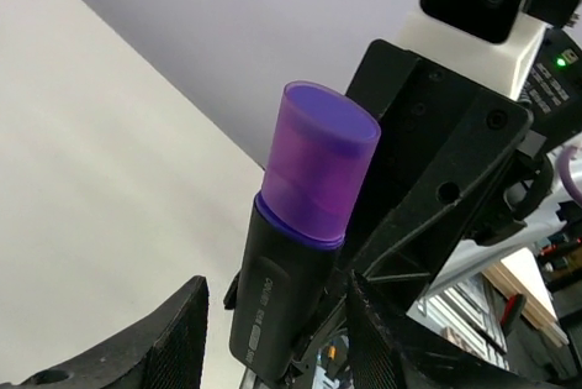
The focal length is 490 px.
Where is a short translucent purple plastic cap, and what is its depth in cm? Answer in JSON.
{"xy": [326, 138], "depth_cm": 10.4}
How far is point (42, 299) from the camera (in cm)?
39.9
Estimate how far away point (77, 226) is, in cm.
46.0
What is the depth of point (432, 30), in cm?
20.7
